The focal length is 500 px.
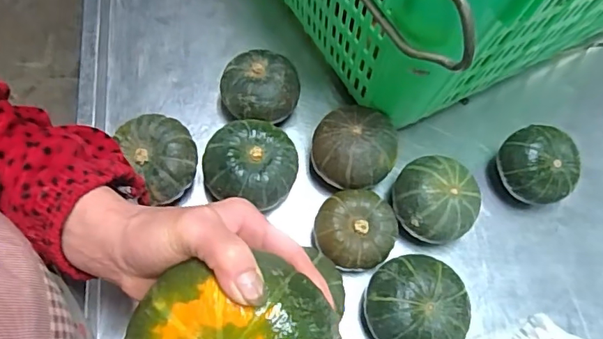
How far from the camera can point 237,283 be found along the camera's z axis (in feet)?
0.804

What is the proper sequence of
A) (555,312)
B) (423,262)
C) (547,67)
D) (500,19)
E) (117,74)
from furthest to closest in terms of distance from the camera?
(547,67) > (117,74) > (555,312) > (423,262) > (500,19)

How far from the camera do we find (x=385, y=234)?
0.523 meters

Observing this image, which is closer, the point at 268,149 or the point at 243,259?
the point at 243,259

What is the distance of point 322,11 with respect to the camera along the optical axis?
0.590 metres

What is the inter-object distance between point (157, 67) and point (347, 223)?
0.326 meters

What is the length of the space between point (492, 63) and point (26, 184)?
474mm

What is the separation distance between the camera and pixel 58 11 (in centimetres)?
179.1

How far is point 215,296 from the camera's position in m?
0.253

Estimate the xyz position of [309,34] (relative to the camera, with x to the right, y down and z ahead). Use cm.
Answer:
(0.9, -18.5, 68.2)

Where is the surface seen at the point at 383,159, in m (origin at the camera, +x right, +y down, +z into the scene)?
(0.086, -0.011, 0.551)

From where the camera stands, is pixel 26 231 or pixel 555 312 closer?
pixel 26 231

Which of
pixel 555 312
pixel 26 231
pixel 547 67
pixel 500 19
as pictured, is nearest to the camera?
pixel 26 231

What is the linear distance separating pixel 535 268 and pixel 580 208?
105 millimetres

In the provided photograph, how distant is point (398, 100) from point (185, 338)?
404 millimetres

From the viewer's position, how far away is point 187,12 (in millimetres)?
684

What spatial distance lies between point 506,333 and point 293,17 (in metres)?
0.481

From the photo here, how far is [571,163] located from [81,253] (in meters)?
0.524

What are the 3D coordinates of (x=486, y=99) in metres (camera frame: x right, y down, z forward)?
(0.248, -0.094, 0.696)

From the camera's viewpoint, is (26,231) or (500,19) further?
(500,19)

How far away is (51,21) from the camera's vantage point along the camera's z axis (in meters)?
1.774

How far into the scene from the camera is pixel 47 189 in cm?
30.6

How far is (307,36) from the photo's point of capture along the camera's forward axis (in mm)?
699
